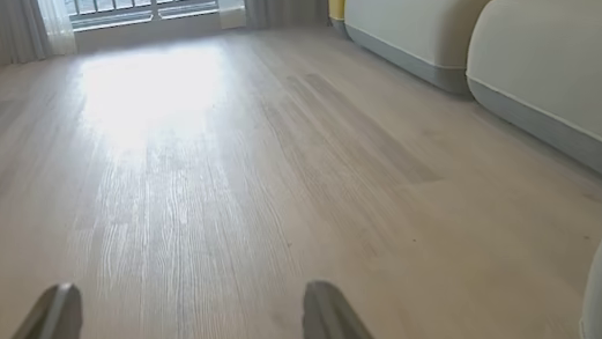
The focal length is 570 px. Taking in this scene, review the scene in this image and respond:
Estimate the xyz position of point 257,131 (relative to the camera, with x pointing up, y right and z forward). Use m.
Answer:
(0.118, -0.142, 1.808)

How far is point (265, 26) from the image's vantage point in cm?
357.3

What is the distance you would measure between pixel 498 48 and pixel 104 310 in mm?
1220

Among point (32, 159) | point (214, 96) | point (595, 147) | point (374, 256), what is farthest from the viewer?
point (214, 96)

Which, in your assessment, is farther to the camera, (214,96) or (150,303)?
(214,96)

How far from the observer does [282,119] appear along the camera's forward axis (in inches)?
74.72

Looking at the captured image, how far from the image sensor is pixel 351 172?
1.471 meters

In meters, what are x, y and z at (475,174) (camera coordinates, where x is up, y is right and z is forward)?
(-0.015, 0.406, 1.433)

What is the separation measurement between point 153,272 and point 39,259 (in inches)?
10.77

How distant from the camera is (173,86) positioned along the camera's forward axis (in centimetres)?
242.0

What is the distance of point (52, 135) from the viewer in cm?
190.3

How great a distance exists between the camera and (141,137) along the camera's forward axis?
184.0 cm

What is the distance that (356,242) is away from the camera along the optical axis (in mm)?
1154

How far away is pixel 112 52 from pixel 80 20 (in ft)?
1.206

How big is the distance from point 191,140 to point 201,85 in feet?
2.196

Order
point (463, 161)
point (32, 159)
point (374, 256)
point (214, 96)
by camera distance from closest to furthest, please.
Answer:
1. point (374, 256)
2. point (463, 161)
3. point (32, 159)
4. point (214, 96)

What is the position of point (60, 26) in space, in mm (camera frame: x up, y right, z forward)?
(840, -1393, 3229)

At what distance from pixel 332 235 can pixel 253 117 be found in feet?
2.789

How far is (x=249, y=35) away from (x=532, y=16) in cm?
206.1

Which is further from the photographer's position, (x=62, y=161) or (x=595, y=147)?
(x=62, y=161)

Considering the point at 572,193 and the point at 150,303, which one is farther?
the point at 572,193

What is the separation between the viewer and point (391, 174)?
4.782 feet

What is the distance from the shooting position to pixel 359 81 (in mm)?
2260
